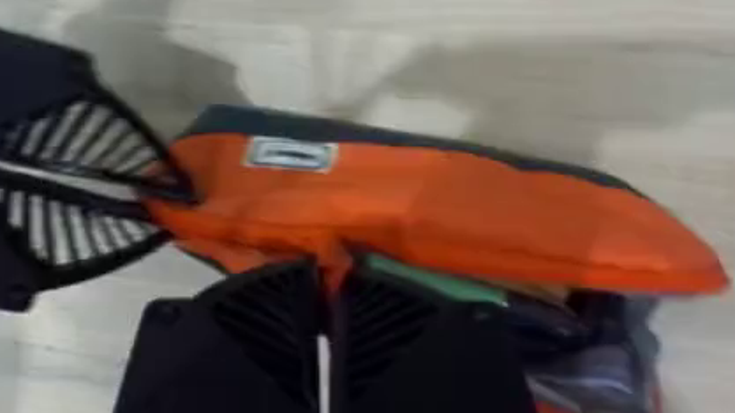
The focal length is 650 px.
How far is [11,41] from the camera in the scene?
0.632 feet

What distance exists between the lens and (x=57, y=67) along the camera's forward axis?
0.199 meters

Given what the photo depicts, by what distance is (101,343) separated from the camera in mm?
344

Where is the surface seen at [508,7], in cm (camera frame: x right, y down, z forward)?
(6.4, -9.1, 30.3)

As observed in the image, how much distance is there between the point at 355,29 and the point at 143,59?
0.359 feet

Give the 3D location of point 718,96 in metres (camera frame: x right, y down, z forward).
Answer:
(0.154, -0.049, 0.298)

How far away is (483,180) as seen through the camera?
0.257 metres

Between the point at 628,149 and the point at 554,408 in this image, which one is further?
the point at 628,149

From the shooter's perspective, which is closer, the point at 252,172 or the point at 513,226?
the point at 513,226

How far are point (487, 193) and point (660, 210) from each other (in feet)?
0.215

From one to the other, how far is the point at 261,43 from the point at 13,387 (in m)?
0.241

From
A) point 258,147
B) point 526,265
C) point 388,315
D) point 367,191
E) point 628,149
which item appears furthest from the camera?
point 628,149

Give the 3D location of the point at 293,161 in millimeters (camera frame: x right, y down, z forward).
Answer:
(-31, -19, 270)

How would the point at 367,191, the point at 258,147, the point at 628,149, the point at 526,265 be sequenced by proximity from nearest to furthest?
the point at 526,265
the point at 367,191
the point at 258,147
the point at 628,149

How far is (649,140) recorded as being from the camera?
303 millimetres

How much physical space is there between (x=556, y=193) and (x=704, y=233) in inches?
3.86

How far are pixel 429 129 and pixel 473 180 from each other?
0.208 ft

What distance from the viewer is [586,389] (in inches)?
10.50

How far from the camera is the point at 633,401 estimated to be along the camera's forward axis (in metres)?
0.261

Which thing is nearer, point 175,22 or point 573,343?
point 573,343

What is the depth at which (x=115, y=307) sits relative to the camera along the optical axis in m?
0.341

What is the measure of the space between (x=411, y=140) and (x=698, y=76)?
0.129 m

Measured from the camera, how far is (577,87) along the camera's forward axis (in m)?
0.304
